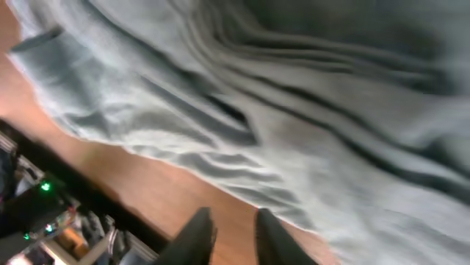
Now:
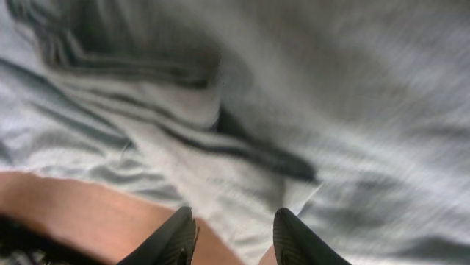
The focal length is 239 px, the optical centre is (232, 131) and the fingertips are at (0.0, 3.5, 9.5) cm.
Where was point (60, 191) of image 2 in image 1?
[141, 167]
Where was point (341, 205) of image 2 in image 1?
out of view
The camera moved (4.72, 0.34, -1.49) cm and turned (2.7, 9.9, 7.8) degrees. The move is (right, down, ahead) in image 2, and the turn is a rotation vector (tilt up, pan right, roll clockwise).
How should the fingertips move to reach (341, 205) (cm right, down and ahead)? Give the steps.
In image 1: out of view, so can't triangulate
Depth by eye ≈ 13.3 cm
Right of the camera = (x - centre x) * depth / focal length = (341 - 232) * 13.3 / 239 = 6.1 cm
Down from the camera = (y - centre y) * depth / focal length = (205 - 131) * 13.3 / 239 = 4.1 cm
From the fingertips = (right, down, depth) - fingertips = (6.1, 4.1, 13.3) - (0.0, 3.5, 9.5) = (6.1, 0.6, 3.8) cm
Between the fingers? no
